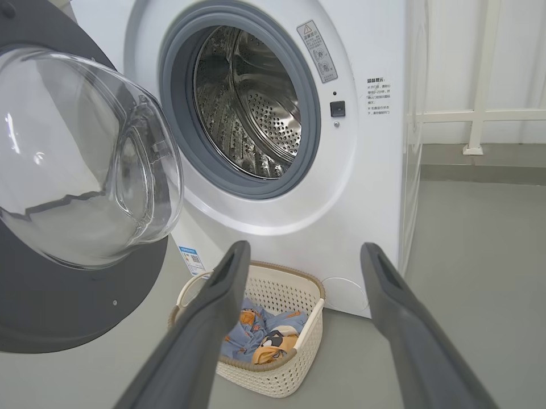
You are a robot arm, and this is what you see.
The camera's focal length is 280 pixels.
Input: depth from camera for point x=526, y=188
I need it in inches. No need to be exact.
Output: 34
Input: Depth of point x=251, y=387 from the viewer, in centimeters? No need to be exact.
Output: 48
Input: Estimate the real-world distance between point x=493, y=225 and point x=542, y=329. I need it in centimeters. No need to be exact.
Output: 35
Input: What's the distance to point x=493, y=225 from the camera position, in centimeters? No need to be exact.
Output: 75
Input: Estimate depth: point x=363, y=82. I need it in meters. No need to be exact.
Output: 0.35
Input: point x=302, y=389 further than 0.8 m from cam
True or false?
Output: false
